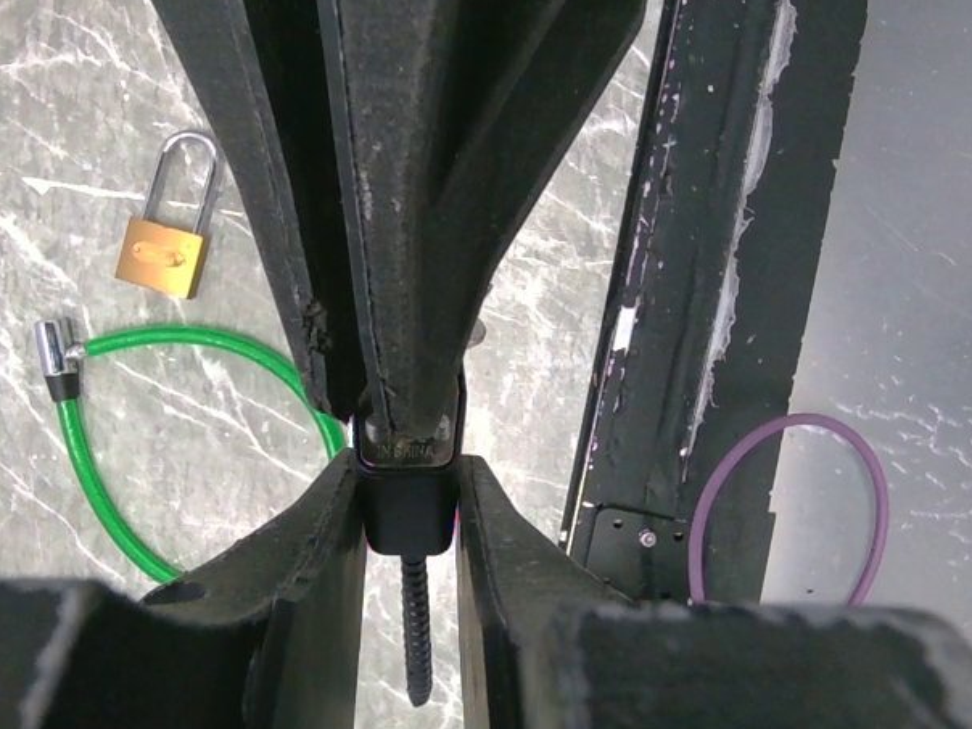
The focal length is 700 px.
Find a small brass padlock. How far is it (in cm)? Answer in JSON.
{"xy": [161, 256], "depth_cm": 48.4}
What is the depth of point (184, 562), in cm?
50.5
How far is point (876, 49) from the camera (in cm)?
43.5
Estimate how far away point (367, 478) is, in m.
0.121
